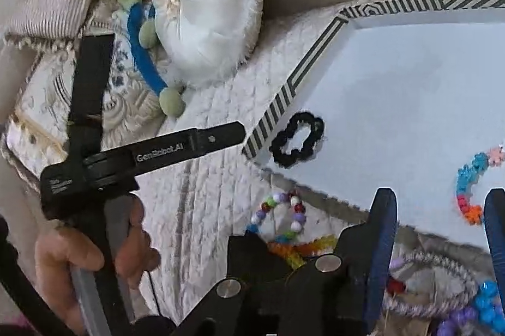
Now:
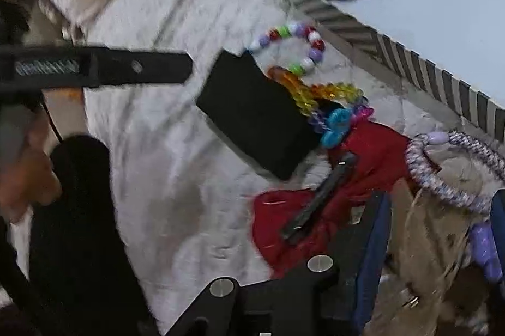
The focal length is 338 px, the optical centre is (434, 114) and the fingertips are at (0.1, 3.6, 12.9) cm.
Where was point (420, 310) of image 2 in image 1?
out of view
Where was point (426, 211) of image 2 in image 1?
[395, 324]
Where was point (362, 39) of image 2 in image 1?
[325, 198]
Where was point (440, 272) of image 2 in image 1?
out of view
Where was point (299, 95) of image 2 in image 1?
[293, 261]
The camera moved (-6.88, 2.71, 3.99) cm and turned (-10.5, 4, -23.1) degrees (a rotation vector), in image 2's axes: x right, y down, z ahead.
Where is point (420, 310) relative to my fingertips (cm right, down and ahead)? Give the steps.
In image 1: out of view, so can't triangulate
Depth ≈ 11.1 cm
Right of the camera ≈ -0.5 cm
Down from the camera ≈ 7.4 cm
From the fingertips = (right, down, depth) - fingertips = (-0.5, 7.4, 11.1) - (0.1, 3.6, 12.9) = (-0.6, 3.8, -1.8) cm
Between the fingers? no
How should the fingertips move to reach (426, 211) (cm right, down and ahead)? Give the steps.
In image 1: (395, 324)
Lens distortion: too large to triangulate
Depth ≈ 13.6 cm
Right of the camera = (x - centre x) × depth / focal length = (426 - 434) × 13.6 / 338 = -0.3 cm
Down from the camera = (y - centre y) × depth / focal length = (211 - 114) × 13.6 / 338 = 3.9 cm
From the fingertips = (right, down, depth) - fingertips = (-0.3, 3.9, 13.6) - (0.1, 3.6, 12.9) = (-0.4, 0.3, 0.7) cm
Between the fingers? maybe
